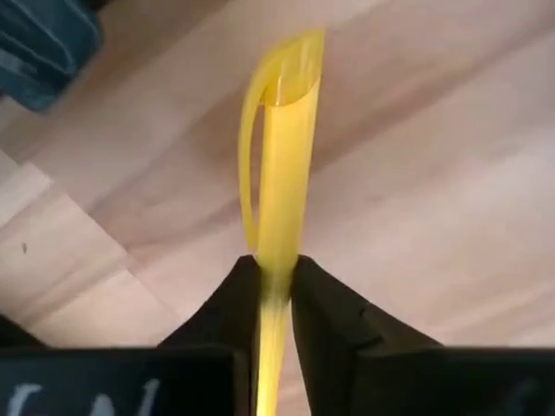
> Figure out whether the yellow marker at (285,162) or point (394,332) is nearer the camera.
Point (394,332)
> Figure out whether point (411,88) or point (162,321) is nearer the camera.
Point (411,88)
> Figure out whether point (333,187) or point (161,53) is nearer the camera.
Point (161,53)
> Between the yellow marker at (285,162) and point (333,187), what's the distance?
1.2 inches
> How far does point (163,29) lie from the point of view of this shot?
3.5 inches
